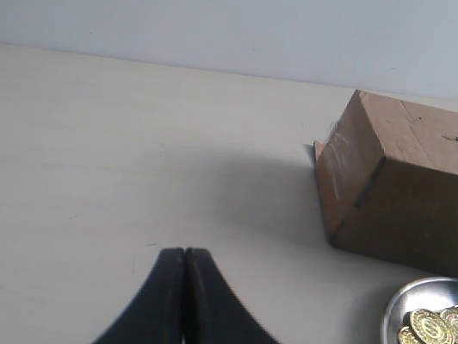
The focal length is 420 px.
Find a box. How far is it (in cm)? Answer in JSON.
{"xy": [389, 159], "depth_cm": 33.6}
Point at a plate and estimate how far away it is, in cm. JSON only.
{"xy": [433, 293], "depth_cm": 35.6}
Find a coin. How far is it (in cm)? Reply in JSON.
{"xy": [431, 329], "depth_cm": 32.7}
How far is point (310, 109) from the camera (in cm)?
63.3
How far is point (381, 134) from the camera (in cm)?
36.5
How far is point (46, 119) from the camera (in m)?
0.492
